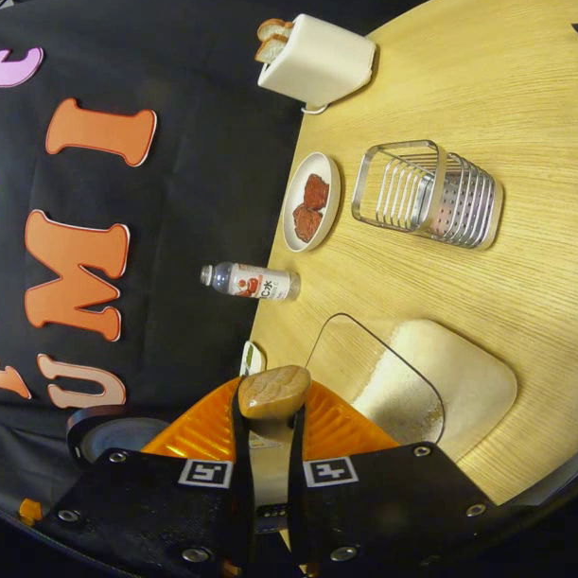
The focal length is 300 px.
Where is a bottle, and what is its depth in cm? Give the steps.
Position in the image: (235, 278)
Endpoints: (200, 274), (298, 288)
Size in the image = √((298 − 200)² + (288 − 274)²) = 99 px
Physical size ≈ 18.7 cm
Distance = focal length × physical size / size in the image = 300 × 18.7 / 99 = 56.7 cm
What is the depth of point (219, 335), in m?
0.846
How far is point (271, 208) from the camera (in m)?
0.820
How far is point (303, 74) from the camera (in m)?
0.412
